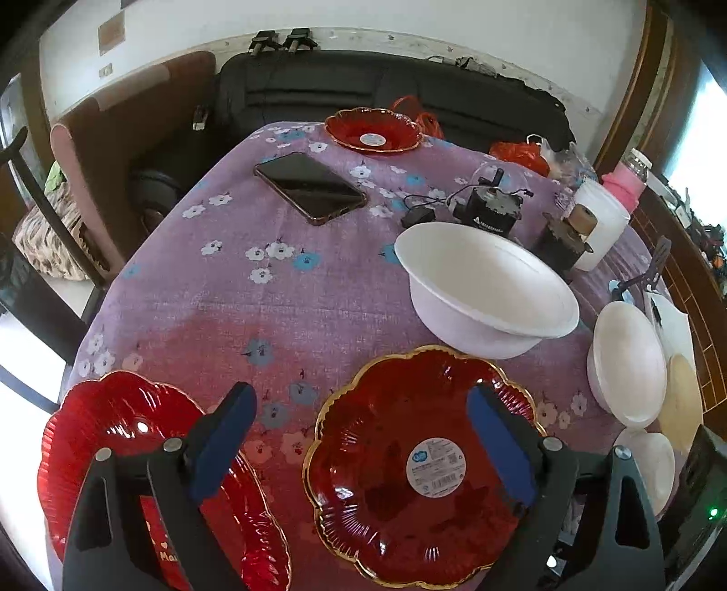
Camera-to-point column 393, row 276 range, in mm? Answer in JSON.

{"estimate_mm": 251}

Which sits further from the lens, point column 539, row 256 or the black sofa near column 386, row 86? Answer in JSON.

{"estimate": "black sofa near column 386, row 86"}

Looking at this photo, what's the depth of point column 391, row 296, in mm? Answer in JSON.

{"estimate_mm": 237}

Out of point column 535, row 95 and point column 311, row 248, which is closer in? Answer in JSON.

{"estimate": "point column 311, row 248"}

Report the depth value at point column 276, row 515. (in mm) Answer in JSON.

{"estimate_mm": 128}

